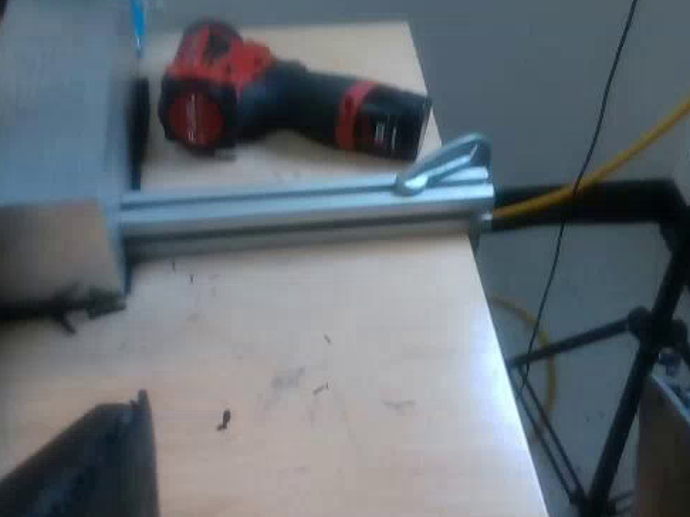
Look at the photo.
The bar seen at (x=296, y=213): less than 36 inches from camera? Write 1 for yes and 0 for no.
1

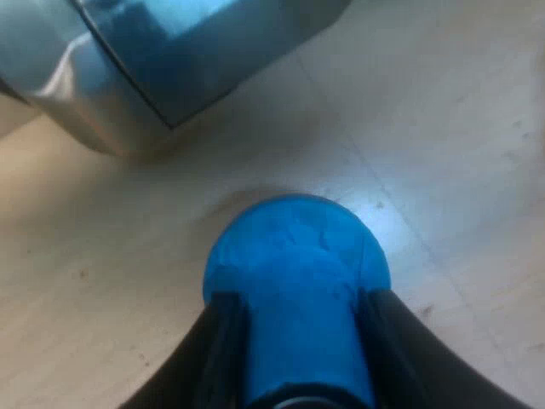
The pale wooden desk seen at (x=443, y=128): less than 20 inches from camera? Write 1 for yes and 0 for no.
1

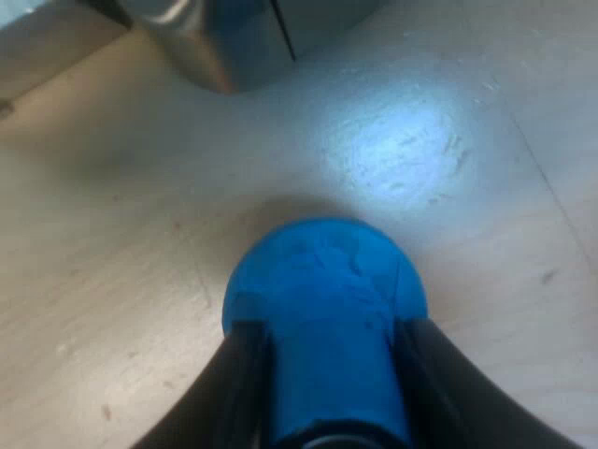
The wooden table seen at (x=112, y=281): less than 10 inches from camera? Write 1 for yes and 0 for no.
1

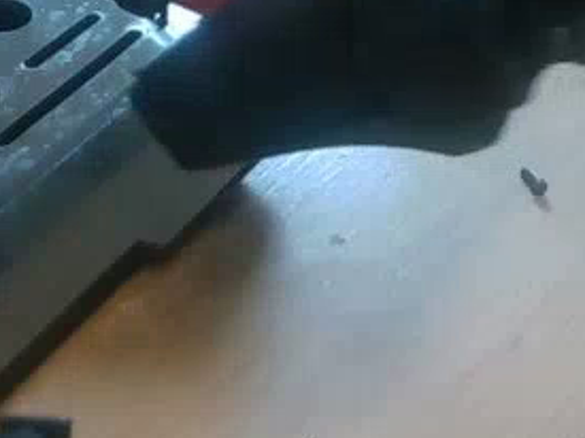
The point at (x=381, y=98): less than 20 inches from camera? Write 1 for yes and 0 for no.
1

